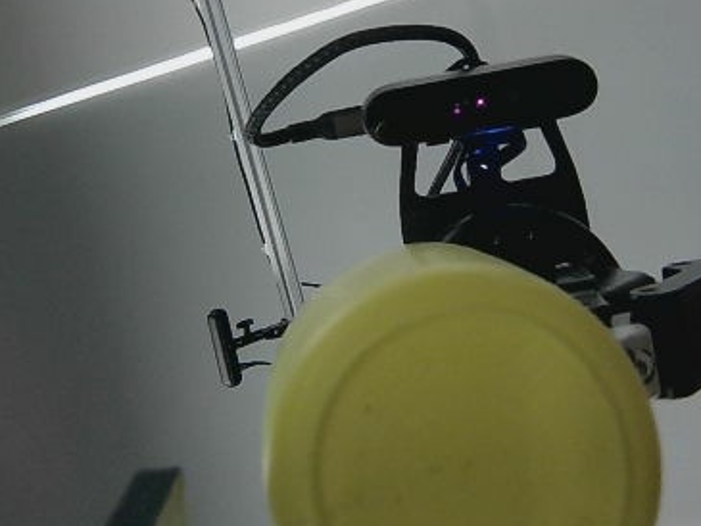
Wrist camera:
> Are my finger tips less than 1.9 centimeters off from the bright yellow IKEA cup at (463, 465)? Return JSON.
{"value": true}
